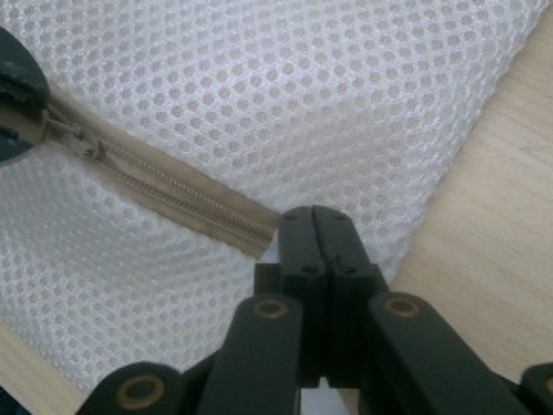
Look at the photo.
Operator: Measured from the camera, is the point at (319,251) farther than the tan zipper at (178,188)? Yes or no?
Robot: No.
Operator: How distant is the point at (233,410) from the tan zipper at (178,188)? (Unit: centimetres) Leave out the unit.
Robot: 8.1
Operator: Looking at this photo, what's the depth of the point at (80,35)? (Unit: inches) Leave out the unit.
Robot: 5.2
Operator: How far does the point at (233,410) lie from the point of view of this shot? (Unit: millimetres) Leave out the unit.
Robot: 47
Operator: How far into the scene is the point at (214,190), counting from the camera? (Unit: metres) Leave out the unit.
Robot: 0.118
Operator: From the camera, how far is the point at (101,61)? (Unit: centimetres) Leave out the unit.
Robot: 12.9
